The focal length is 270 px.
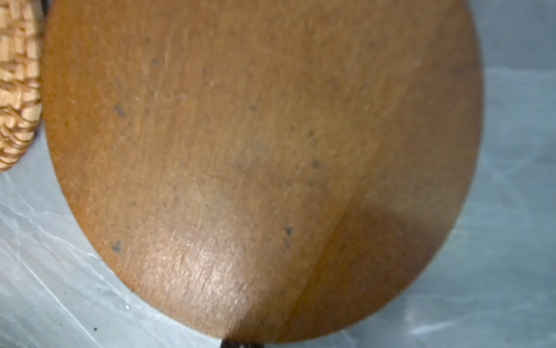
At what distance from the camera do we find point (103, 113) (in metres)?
0.07

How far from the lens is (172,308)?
87 millimetres

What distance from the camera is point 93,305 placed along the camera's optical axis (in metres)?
0.11

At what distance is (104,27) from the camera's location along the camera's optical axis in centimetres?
6.7

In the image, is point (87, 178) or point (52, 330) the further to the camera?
point (52, 330)

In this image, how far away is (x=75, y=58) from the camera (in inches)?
2.79

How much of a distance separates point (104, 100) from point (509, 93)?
9.7 cm

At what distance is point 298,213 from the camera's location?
7.0cm

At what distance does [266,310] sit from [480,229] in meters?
0.06

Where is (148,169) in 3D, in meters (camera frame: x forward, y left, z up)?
(0.075, 0.037, 0.001)

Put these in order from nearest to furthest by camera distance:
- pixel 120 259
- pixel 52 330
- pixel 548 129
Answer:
pixel 548 129
pixel 120 259
pixel 52 330

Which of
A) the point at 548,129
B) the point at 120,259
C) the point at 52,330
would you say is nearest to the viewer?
the point at 548,129

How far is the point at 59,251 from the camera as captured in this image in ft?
0.33

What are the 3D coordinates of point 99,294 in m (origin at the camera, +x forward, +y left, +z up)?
(0.104, 0.074, -0.047)

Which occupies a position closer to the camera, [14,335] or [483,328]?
[483,328]

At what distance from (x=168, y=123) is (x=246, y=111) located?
2.2 centimetres

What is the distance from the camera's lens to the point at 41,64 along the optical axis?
76 millimetres

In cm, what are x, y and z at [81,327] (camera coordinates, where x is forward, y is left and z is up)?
(11.1, 8.9, -6.5)

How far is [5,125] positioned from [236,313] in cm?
9.8

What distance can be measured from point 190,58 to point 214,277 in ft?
0.19

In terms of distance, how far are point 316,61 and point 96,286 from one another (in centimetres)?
11.4

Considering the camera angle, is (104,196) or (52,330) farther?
(52,330)

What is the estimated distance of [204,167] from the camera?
0.07 meters
